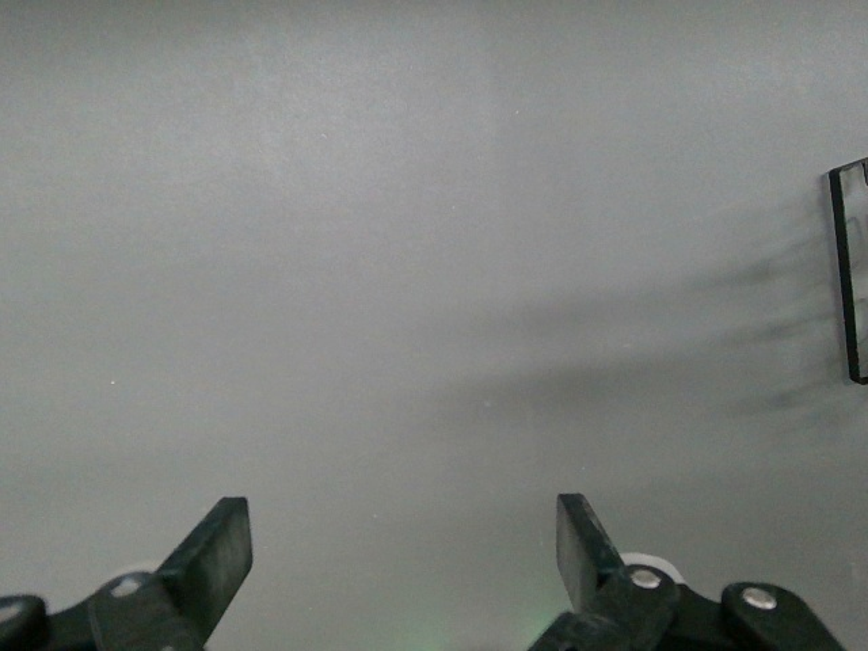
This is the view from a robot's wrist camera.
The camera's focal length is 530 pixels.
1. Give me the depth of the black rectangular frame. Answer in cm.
52.9 centimeters
